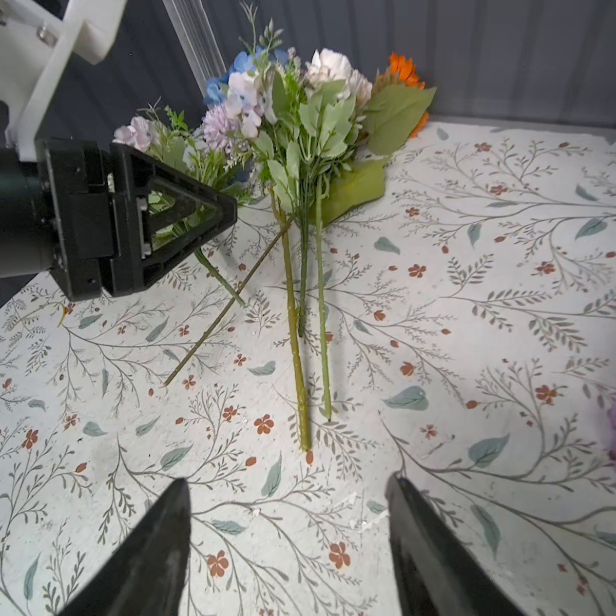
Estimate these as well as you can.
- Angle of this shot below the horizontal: 52 degrees
